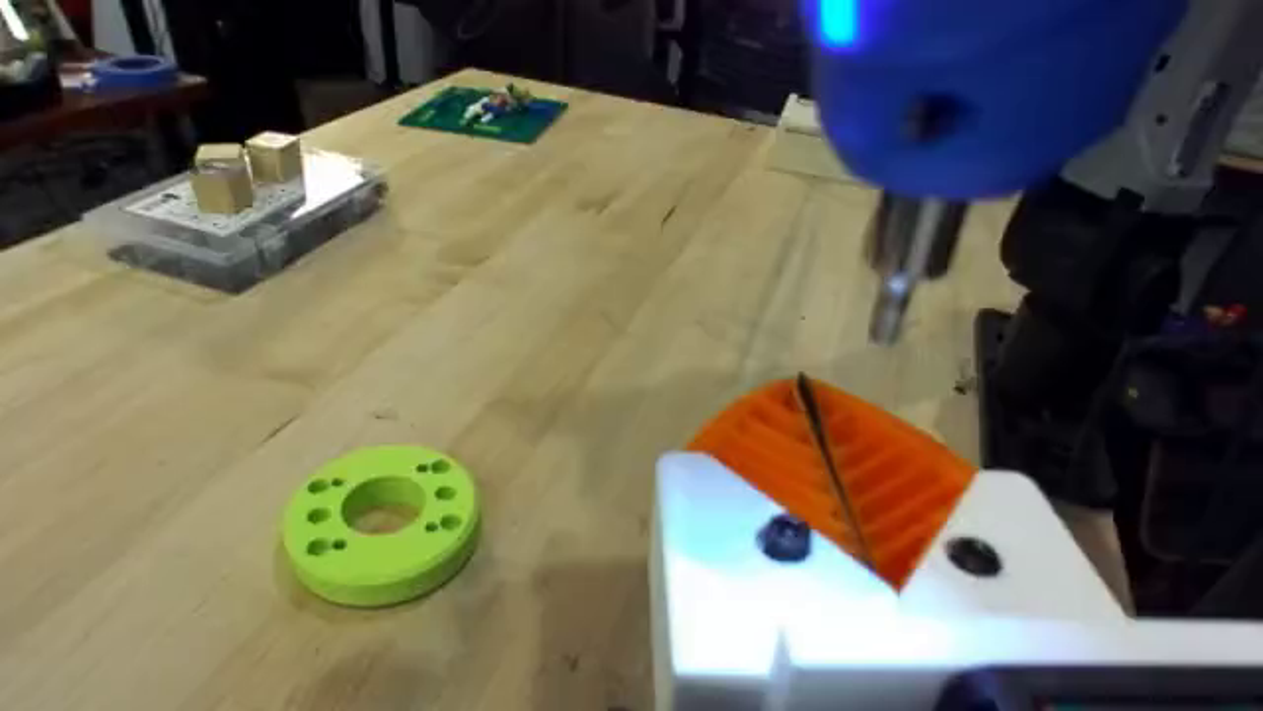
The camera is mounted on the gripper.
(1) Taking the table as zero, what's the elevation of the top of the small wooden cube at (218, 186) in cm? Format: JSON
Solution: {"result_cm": 6.4}
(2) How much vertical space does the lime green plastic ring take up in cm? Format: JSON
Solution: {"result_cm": 2.1}
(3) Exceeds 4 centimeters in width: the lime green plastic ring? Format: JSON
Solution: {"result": true}
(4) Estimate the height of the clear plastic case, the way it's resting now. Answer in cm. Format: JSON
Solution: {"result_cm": 3.7}
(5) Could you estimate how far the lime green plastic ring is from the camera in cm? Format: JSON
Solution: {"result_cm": 31.1}
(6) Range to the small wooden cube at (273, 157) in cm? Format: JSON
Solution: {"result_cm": 57.9}
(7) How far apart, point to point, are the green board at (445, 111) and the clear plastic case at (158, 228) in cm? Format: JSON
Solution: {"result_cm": 42.4}
